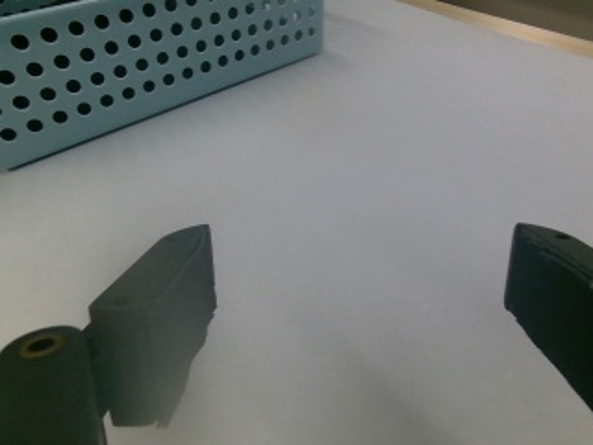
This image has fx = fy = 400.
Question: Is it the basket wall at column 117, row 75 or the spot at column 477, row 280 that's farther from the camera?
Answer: basket wall at column 117, row 75

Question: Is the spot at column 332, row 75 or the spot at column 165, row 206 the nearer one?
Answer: spot at column 165, row 206

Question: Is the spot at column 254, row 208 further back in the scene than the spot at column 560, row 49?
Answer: no

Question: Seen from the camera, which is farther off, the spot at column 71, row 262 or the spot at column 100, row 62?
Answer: spot at column 100, row 62

